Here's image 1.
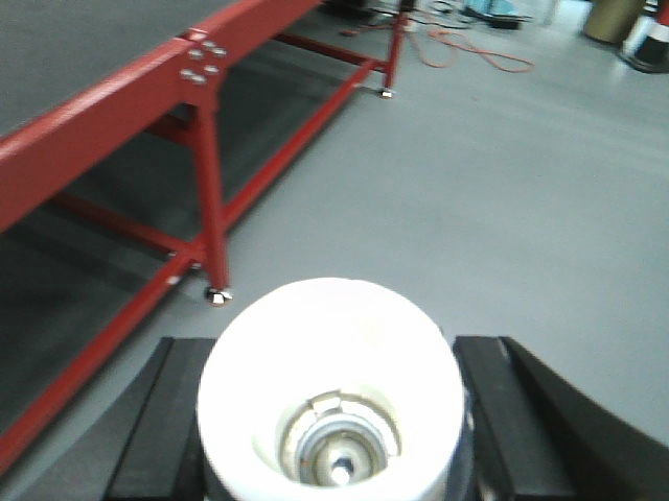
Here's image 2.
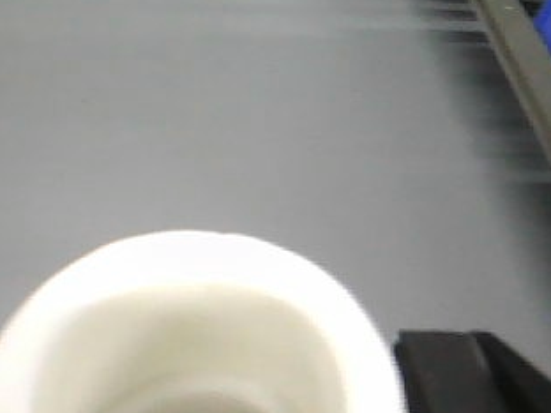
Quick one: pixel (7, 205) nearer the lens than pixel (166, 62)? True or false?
true
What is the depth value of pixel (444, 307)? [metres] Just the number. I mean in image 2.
1.60
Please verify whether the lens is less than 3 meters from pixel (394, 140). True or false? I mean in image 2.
true
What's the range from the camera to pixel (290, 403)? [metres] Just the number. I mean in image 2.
0.11
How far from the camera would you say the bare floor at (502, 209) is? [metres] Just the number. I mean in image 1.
1.89
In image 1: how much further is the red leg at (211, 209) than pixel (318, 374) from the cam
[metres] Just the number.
1.12
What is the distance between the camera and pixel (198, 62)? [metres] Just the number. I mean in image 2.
1.95
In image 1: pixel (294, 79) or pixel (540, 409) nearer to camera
pixel (540, 409)
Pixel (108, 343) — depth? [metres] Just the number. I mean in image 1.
1.25
